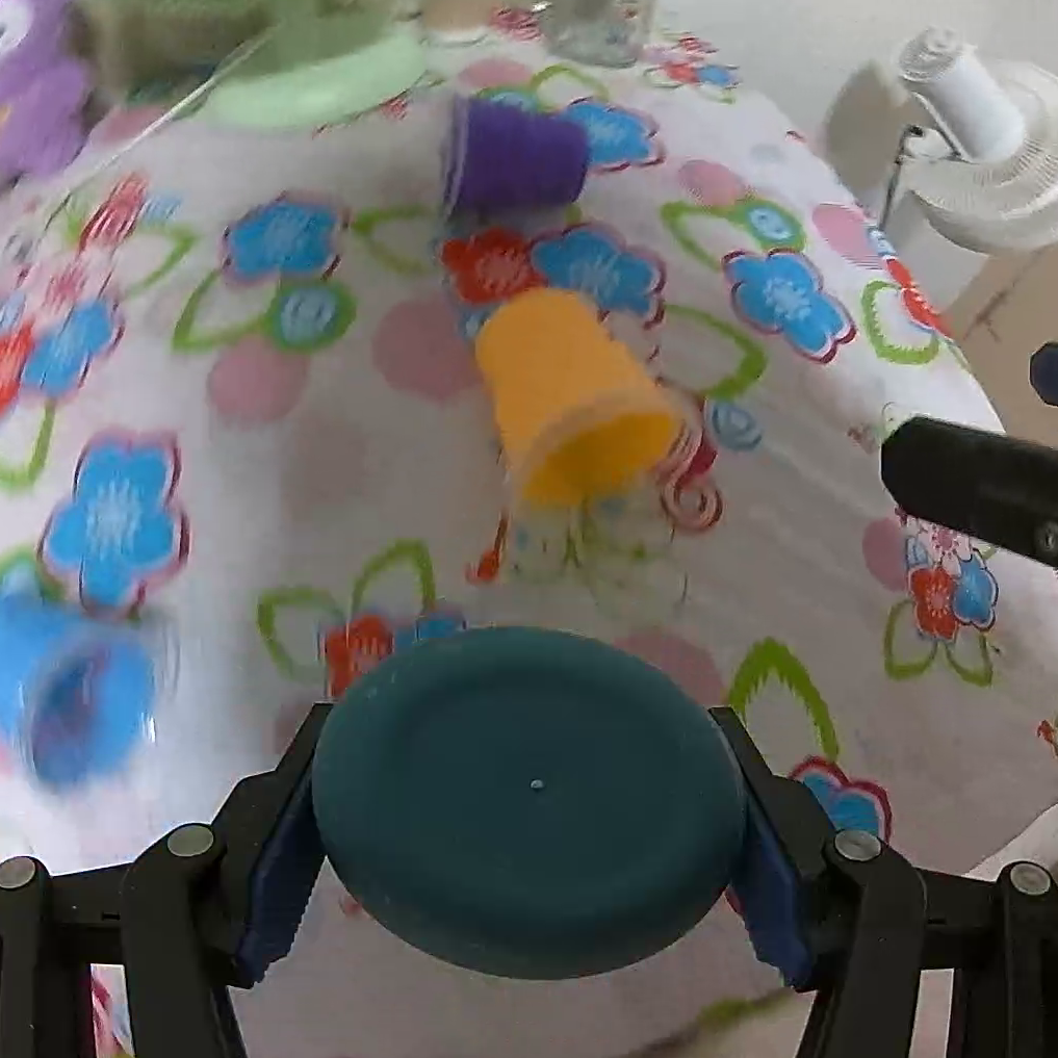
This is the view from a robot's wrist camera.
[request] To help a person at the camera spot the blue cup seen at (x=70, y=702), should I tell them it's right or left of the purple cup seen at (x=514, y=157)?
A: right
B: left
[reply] B: left
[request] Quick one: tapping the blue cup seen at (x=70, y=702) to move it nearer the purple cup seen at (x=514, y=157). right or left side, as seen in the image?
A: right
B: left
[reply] B: left
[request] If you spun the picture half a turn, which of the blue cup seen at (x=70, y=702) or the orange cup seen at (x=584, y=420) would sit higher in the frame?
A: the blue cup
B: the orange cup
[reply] A: the blue cup
